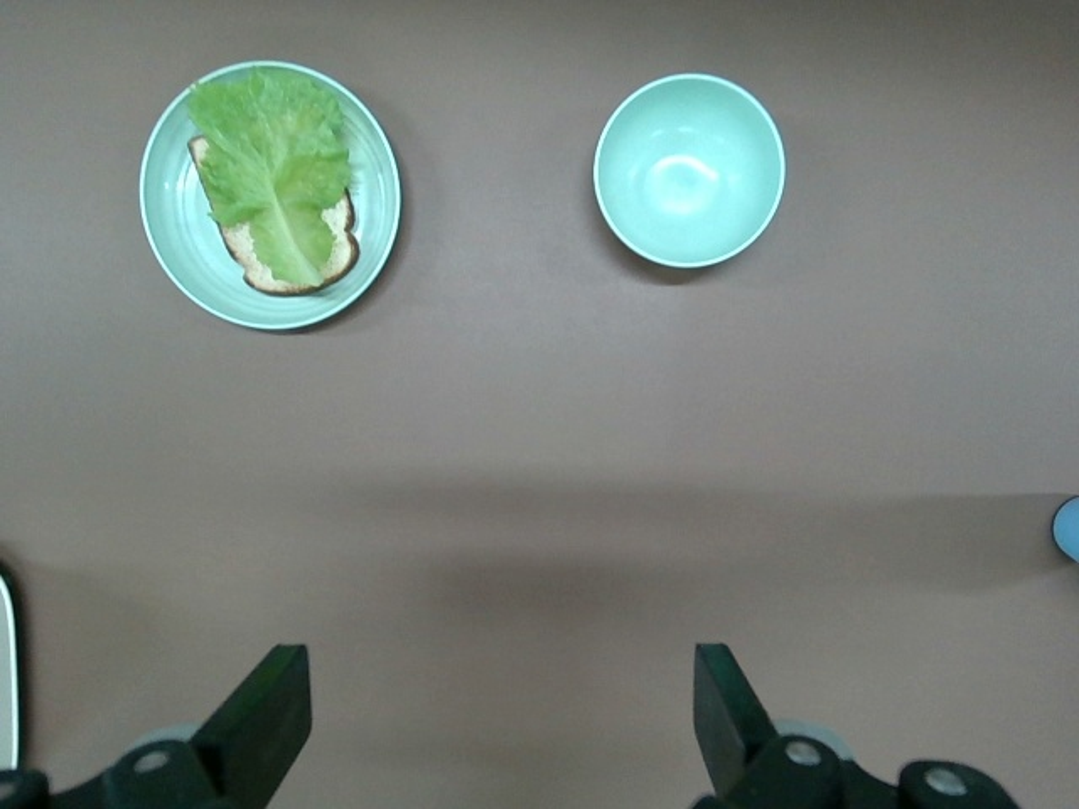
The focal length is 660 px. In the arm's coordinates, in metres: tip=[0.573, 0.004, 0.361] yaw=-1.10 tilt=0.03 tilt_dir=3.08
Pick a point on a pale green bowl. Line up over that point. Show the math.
Pale green bowl: pixel (692, 167)
Going straight down, the gripper lands at: (540, 436)
Offset right in the image ≈ 0.121 m
Offset up in the image ≈ 0.207 m
Image right, in the arm's axes = (cos(yaw), sin(yaw)) = (cos(-1.10), sin(-1.10)) = (0.454, -0.891)
Image up, in the arm's axes = (-sin(yaw), cos(yaw)) = (0.891, 0.454)
Move = offset right × image right + offset up × image up = 0.121 × (0.454, -0.891) + 0.207 × (0.891, 0.454) = (0.239, -0.014) m
Target = tip + move = (0.573, 0.004) + (0.239, -0.014) = (0.812, -0.010) m
Length of the move = √(0.239² + (-0.014)²) = 0.239 m
Already lined up (within 0.02 m)? 0.239 ≥ 0.02, so no
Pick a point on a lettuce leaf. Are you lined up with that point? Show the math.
Lettuce leaf: pixel (275, 169)
Going straight down, the gripper lands at: (540, 436)
Offset right in the image ≈ -0.189 m
Offset up in the image ≈ 0.208 m
Image right, in the arm's axes = (cos(yaw), sin(yaw)) = (cos(-1.10), sin(-1.10)) = (0.454, -0.891)
Image up, in the arm's axes = (-sin(yaw), cos(yaw)) = (0.891, 0.454)
Move = offset right × image right + offset up × image up = -0.189 × (0.454, -0.891) + 0.208 × (0.891, 0.454) = (0.100, 0.263) m
Target = tip + move = (0.573, 0.004) + (0.100, 0.263) = (0.673, 0.267) m
Length of the move = √(0.100² + 0.263²) = 0.281 m
Lined up (within 0.02 m)? 0.281 ≥ 0.02, so no
